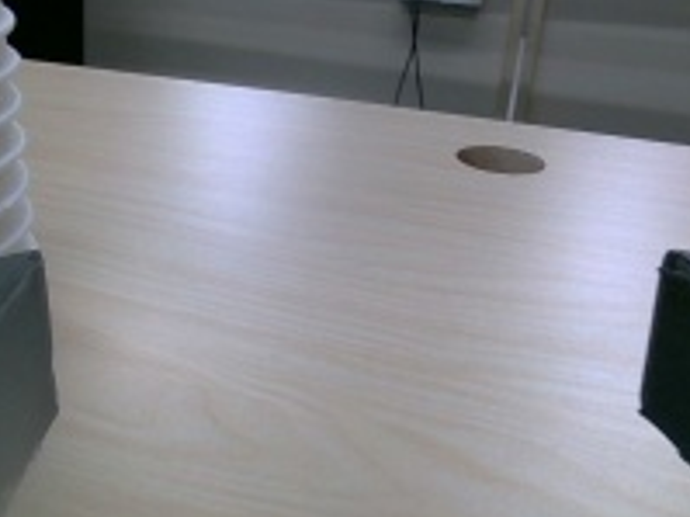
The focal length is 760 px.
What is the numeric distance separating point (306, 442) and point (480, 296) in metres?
0.11

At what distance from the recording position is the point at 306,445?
7.98 inches

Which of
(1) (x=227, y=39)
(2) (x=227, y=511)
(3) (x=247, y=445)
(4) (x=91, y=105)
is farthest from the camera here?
(1) (x=227, y=39)

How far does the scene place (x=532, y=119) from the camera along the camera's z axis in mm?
1565

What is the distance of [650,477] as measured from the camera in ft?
0.67

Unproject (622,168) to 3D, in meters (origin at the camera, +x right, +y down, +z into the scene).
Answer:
(0.156, -0.051, 0.441)

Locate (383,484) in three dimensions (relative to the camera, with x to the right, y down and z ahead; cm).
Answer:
(0.9, 5.7, 19.3)

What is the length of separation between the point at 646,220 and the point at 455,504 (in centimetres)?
23.1

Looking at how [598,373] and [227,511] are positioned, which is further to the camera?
[598,373]

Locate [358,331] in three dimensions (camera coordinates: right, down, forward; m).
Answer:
(0.004, 0.025, 0.258)

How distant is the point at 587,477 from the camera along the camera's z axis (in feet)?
0.66

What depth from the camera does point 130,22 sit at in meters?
1.74

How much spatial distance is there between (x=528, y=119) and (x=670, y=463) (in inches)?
56.15

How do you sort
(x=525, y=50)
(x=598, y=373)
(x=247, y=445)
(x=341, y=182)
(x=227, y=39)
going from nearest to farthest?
(x=247, y=445) < (x=598, y=373) < (x=341, y=182) < (x=525, y=50) < (x=227, y=39)

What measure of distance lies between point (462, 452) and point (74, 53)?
1.46 meters

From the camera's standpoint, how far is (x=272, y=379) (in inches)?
8.97

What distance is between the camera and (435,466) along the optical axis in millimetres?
200

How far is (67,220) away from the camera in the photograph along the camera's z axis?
1.052 feet

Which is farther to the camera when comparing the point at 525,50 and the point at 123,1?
the point at 123,1

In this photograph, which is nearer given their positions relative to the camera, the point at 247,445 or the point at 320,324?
the point at 247,445

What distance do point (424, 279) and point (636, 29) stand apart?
1.33 meters

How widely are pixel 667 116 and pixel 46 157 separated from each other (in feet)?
4.48

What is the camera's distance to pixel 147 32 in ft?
5.70
